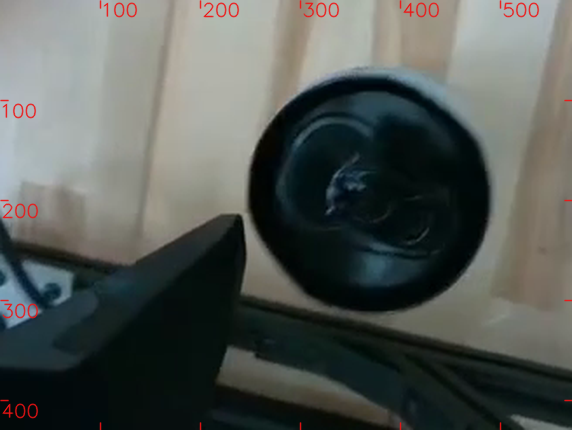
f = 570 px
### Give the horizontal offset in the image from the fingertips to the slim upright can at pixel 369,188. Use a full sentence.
The lateral move that lines the hand up with the slim upright can at pixel 369,188 is 0.4 inches left.

